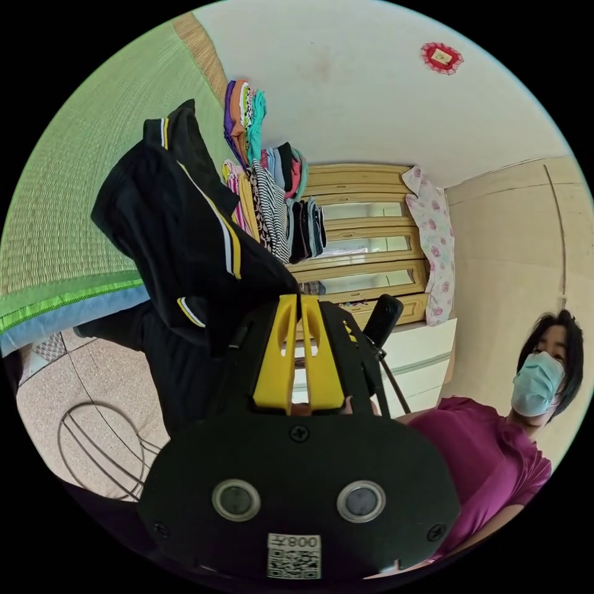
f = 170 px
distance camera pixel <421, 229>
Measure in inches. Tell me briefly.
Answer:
The distance from the camera to pixel <421, 229> is 67.7 inches.
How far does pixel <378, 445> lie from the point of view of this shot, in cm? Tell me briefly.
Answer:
The estimated depth of pixel <378, 445> from the camera is 4.2 centimetres.
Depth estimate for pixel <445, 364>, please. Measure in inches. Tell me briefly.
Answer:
Looking through the camera, pixel <445, 364> is about 82.9 inches away.
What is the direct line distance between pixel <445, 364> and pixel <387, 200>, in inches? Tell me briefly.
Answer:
Going straight from pixel <445, 364> to pixel <387, 200> covers 103.1 inches.
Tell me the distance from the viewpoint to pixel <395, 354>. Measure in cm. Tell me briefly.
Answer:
Measured from the camera, pixel <395, 354> is 210.4 centimetres away.
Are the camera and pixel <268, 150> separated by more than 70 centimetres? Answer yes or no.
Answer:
Yes.
